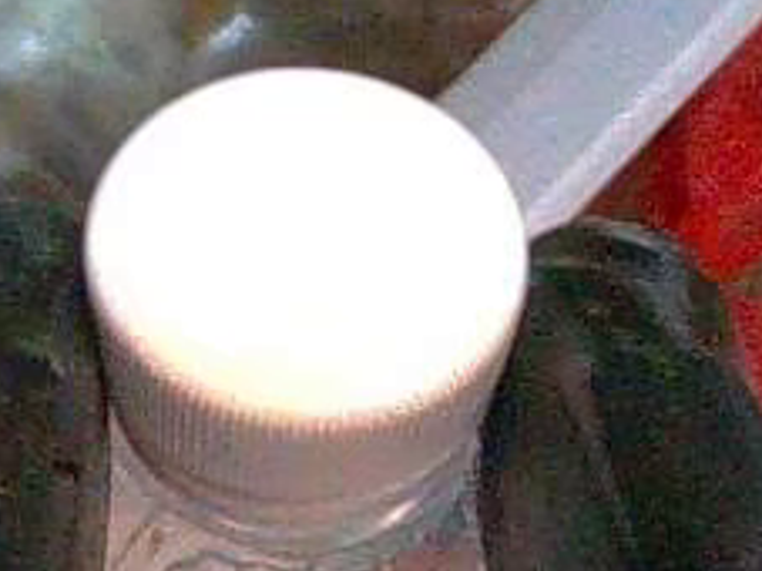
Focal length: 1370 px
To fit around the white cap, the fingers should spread 0.026 m.
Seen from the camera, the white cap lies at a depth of 0.085 m.
